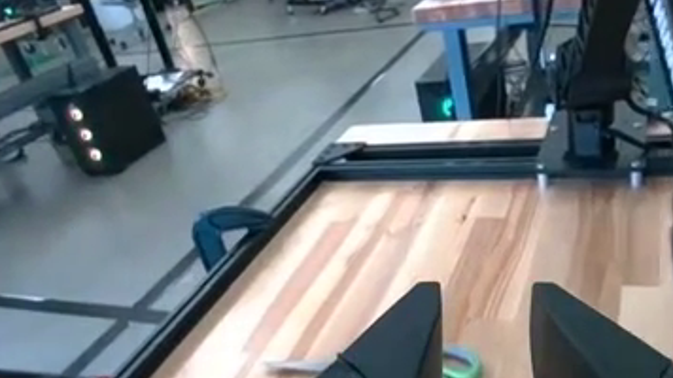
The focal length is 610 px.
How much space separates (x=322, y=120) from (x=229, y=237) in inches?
128.87

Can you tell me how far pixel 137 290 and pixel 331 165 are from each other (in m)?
2.10

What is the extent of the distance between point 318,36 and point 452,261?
5351mm

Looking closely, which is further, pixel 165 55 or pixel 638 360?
pixel 165 55

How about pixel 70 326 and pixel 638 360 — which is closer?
pixel 638 360

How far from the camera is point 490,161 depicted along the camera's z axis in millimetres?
793

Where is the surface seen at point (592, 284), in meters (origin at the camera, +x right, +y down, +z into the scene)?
(0.240, 0.090, 0.543)

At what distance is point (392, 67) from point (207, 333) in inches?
168.57

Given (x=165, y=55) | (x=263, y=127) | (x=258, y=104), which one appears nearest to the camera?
(x=263, y=127)

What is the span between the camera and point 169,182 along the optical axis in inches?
148.35

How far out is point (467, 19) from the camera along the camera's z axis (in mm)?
1838

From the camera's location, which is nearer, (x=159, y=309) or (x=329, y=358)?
(x=329, y=358)

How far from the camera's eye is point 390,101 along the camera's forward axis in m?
4.06

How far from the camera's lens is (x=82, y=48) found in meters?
4.62

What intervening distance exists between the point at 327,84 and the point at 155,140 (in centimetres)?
128.4

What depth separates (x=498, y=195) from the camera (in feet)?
2.41

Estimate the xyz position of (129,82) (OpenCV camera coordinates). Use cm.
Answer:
(-127.6, -66.8, 413.4)

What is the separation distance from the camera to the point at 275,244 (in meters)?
0.78

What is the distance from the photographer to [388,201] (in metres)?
0.80

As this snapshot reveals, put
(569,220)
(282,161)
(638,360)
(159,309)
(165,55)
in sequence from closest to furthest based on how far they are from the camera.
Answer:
(638,360), (569,220), (159,309), (282,161), (165,55)

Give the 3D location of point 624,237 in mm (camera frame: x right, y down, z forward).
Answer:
(295, 49, 590)

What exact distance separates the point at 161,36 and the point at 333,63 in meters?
1.36

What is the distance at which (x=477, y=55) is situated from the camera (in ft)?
6.67
